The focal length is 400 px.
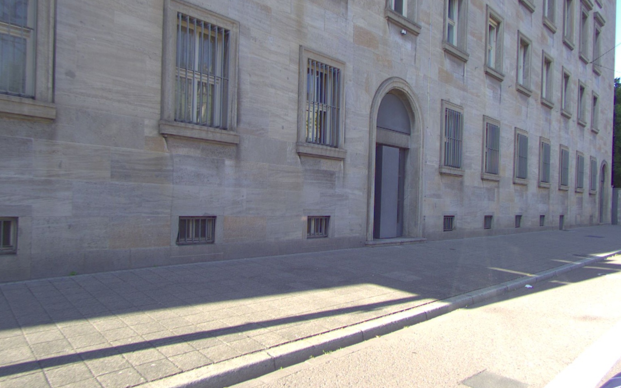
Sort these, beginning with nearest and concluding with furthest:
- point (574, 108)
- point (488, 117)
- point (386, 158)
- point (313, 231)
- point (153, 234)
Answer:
1. point (153, 234)
2. point (313, 231)
3. point (386, 158)
4. point (488, 117)
5. point (574, 108)

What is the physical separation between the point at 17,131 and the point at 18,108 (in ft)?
1.06

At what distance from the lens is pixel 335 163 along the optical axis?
33.9 feet

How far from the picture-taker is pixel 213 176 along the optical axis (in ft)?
25.6

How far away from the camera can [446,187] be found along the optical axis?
14.4 metres

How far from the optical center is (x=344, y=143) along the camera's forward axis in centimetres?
1055

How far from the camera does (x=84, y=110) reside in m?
6.10

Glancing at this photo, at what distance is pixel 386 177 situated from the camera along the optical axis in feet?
40.5

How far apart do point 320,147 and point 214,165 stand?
2.97 m

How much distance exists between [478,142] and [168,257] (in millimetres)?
13163

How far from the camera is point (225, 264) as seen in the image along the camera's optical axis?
7441 millimetres

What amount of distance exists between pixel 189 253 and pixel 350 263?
3.25m

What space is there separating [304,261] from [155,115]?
394 cm

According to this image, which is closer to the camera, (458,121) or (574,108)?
(458,121)

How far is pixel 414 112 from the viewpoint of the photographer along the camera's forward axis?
13.2 m

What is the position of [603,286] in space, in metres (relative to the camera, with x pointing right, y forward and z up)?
(5.47, 8.12, -1.68)

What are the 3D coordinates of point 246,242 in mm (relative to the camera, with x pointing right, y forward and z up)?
(-1339, 8348, -968)

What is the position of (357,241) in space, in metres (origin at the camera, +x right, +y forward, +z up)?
(1.23, 10.93, -1.21)

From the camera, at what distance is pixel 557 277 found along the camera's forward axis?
9193 mm

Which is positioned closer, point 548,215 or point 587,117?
point 548,215

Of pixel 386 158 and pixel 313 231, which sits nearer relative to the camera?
pixel 313 231

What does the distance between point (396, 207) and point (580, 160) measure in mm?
19236

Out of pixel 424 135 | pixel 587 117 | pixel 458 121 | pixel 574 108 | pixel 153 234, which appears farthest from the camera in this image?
pixel 587 117
